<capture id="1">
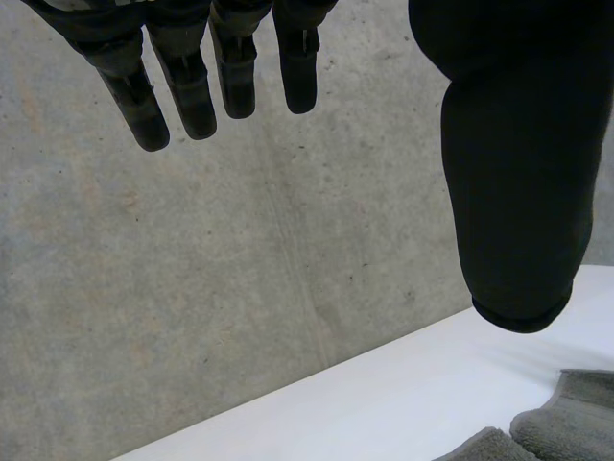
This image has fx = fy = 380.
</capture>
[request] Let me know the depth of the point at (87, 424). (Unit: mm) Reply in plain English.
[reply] The point at (87, 424) appears at a camera distance of 622 millimeters.
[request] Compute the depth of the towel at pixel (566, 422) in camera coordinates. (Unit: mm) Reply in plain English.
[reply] The z-distance from the camera to the towel at pixel (566, 422) is 377 millimeters.
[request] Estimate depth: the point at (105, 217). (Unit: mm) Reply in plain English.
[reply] The point at (105, 217) sits 632 millimeters from the camera.
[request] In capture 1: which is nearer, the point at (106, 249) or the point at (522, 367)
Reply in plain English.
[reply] Comparing the point at (106, 249) with the point at (522, 367), the nearer to the camera is the point at (522, 367).
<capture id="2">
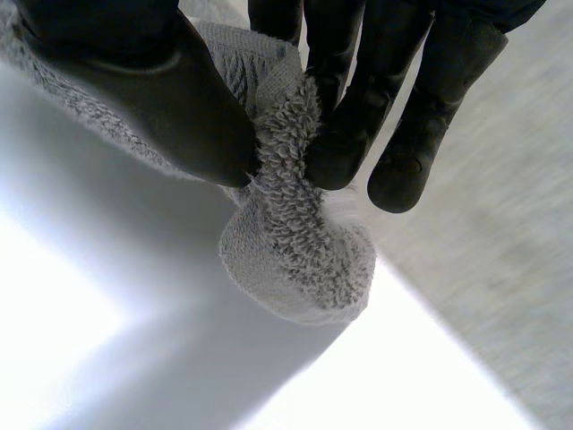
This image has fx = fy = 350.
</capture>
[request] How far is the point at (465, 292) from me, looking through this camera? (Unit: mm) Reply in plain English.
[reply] The photo places the point at (465, 292) at a depth of 540 millimeters.
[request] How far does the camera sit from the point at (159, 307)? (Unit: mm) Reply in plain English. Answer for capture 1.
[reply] The point at (159, 307) appears at a camera distance of 654 millimeters.
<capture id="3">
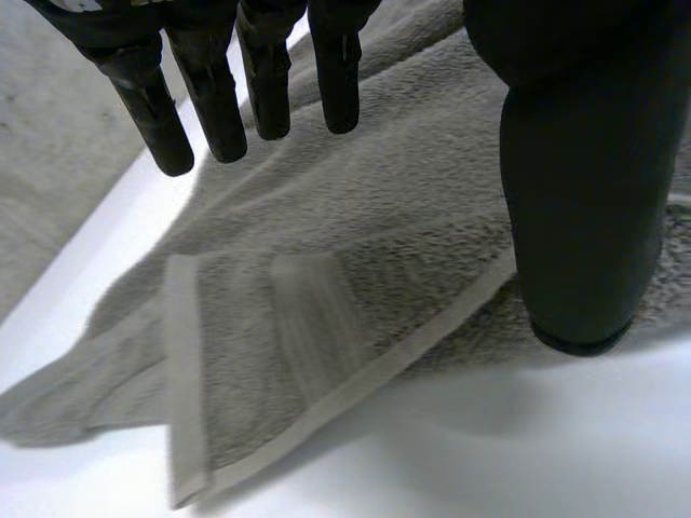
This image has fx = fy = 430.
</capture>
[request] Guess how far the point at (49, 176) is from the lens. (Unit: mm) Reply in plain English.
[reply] In camera coordinates, the point at (49, 176) has a depth of 610 millimeters.
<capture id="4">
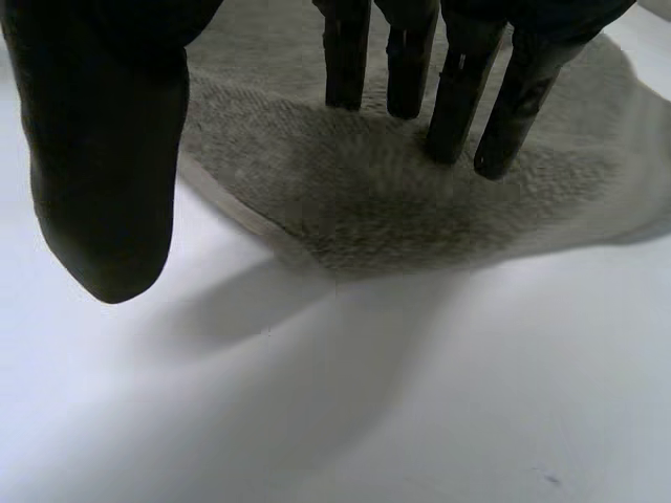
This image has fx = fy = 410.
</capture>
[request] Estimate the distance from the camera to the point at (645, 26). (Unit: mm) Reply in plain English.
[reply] In this image, the depth of the point at (645, 26) is roughly 558 millimeters.
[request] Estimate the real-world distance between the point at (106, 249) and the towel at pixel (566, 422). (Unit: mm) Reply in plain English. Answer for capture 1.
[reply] The distance of the point at (106, 249) from the towel at pixel (566, 422) is about 674 millimeters.
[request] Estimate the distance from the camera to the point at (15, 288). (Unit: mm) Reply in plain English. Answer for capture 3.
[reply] The depth at the point at (15, 288) is 575 millimeters.
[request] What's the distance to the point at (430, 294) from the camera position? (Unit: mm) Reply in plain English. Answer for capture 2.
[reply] The camera sees the point at (430, 294) at a depth of 568 millimeters.
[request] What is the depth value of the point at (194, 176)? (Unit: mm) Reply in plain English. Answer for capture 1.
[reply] Measured from the camera, the point at (194, 176) is 673 millimeters away.
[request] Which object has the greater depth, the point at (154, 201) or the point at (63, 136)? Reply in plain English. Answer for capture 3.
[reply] Of the point at (154, 201) and the point at (63, 136), the more remote from the camera is the point at (63, 136).
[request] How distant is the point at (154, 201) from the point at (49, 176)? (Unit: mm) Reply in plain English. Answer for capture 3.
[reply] The Euclidean distance from the point at (49, 176) to the point at (154, 201) measures 221 millimeters.
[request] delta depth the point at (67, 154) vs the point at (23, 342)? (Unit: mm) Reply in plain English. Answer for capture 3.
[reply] Relative to the camera, the point at (67, 154) is deeper than the point at (23, 342) by 146 millimeters.
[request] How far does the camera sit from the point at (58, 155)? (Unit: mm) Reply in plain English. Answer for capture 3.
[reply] The point at (58, 155) lies at roughly 620 millimeters from the camera.
